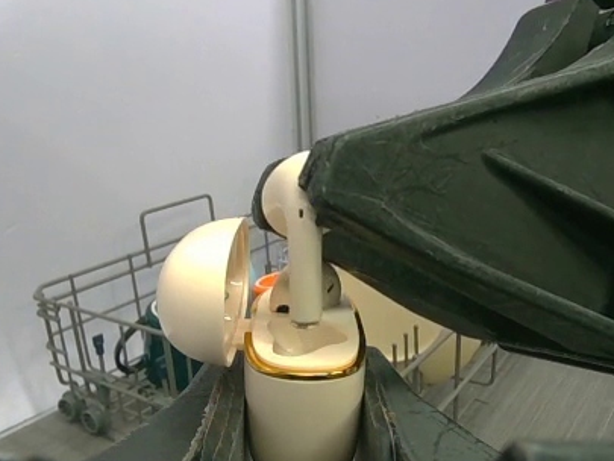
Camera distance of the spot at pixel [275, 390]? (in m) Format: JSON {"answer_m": 0.104}
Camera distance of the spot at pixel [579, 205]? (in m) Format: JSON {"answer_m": 0.116}
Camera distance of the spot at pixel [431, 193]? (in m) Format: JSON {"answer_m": 0.105}
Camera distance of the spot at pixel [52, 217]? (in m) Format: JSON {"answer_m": 0.712}
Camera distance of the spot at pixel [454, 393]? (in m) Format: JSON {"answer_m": 0.598}
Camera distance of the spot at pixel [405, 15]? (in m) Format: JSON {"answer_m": 0.898}
